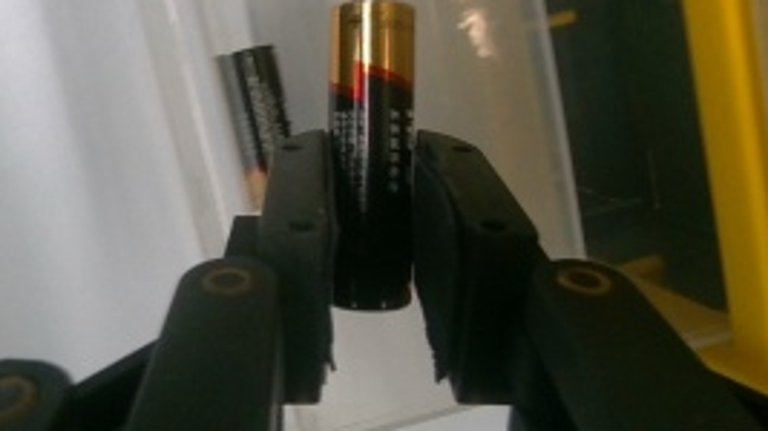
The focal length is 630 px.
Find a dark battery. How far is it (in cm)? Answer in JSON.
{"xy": [369, 21], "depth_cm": 10.0}
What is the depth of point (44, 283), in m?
0.221
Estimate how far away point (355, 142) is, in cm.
10.1
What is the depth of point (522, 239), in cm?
7.5
